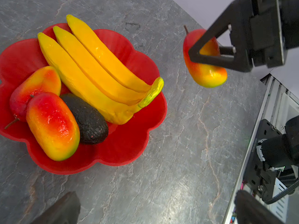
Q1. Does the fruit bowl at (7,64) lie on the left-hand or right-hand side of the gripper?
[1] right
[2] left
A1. [2] left

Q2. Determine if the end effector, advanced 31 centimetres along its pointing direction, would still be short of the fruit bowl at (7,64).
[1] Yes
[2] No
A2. [2] No

